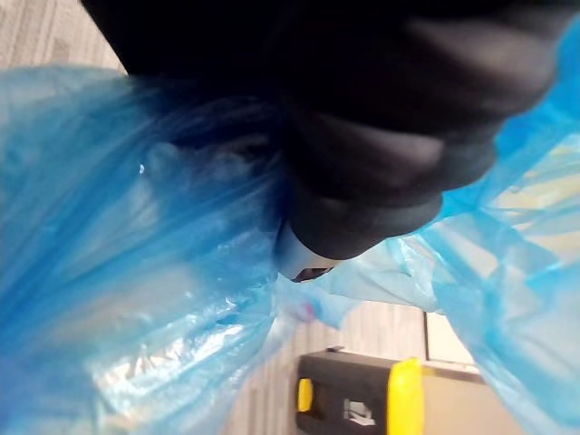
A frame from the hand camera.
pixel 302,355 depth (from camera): 108.7 centimetres.
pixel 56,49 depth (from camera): 56.6 centimetres.
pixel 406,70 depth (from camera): 4.0 centimetres.
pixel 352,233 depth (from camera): 7.3 centimetres.
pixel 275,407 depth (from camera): 94.9 centimetres.
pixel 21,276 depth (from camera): 7.8 centimetres.
